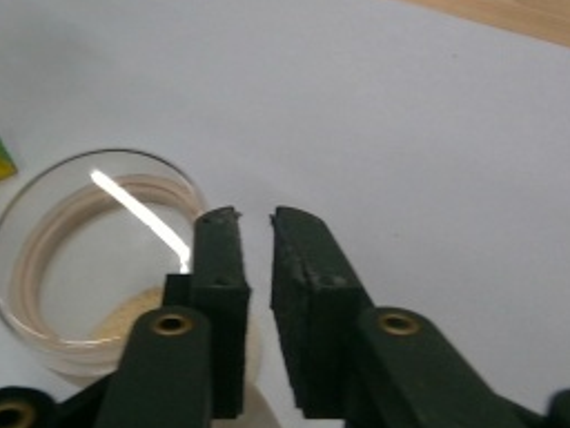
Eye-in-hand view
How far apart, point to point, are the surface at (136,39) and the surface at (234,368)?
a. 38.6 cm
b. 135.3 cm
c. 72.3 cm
a. 38.6 cm
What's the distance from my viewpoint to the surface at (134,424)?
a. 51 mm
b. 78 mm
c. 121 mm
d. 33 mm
a. 51 mm
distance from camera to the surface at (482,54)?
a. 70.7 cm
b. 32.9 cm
b. 32.9 cm
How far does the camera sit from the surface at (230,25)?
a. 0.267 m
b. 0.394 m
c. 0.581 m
b. 0.394 m
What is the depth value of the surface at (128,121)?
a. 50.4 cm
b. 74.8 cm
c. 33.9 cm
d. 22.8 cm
c. 33.9 cm
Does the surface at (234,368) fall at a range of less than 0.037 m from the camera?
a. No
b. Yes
a. No
